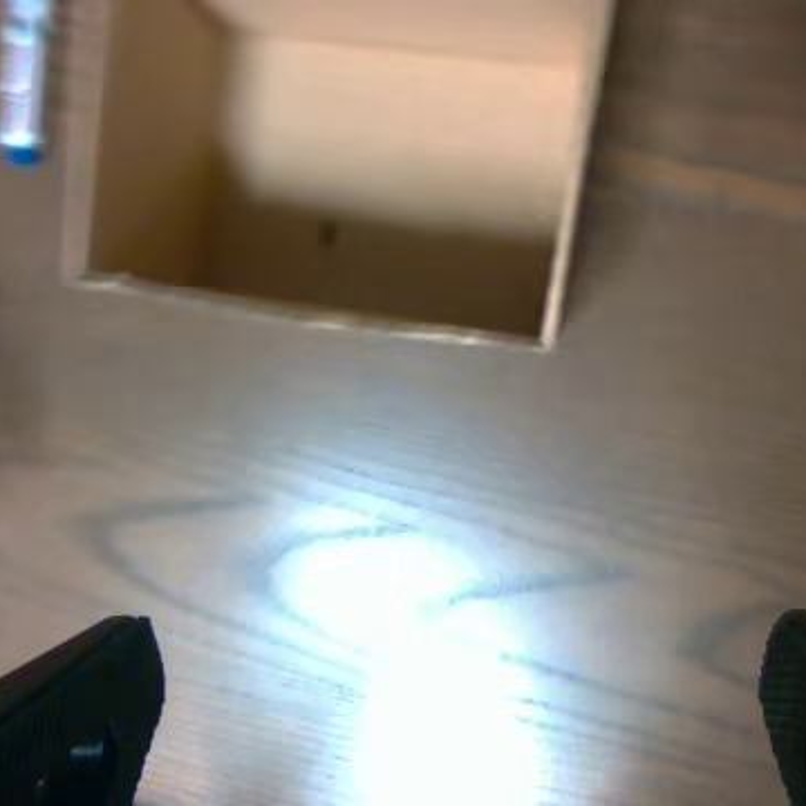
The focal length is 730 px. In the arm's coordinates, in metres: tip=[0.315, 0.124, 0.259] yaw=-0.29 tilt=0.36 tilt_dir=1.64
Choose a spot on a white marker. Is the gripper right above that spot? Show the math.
White marker: pixel (25, 79)
Spot straight below the gripper: (530, 420)
Gap right in the picture ≈ -0.258 m
Gap up in the picture ≈ 0.173 m
Picture right, in the arm's axes = (cos(yaw), sin(yaw)) = (cos(-0.29), sin(-0.29)) = (0.958, -0.286)
Picture up, in the arm's axes = (-sin(yaw), cos(yaw)) = (0.286, 0.958)
Move = gap right · picture right + gap up · picture up = -0.258 · (0.958, -0.286) + 0.173 · (0.286, 0.958) = (-0.198, 0.240) m
Target = tip + move = (0.315, 0.124) + (-0.198, 0.240) = (0.117, 0.364) m
Length of the move = √((-0.198)² + 0.240²) = 0.311 m
Lined up (within 0.02 m)? 0.311 ≥ 0.02, so no
